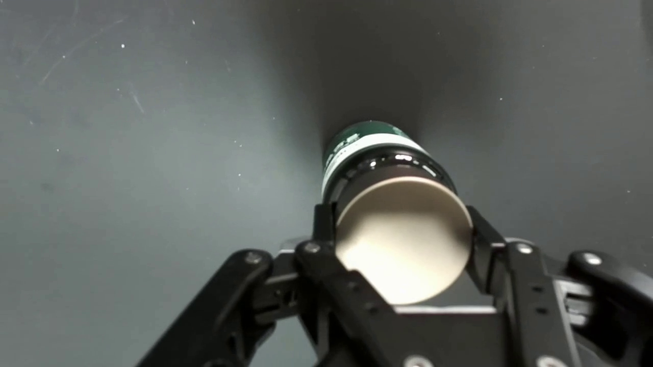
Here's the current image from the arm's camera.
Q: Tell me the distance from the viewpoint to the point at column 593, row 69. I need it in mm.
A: 242 mm
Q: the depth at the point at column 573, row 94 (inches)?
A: 9.7 in
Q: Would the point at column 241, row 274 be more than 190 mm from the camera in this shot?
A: no
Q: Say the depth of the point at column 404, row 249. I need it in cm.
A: 14.4 cm
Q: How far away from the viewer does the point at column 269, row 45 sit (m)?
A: 0.231 m
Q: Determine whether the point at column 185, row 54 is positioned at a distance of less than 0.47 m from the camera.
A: yes
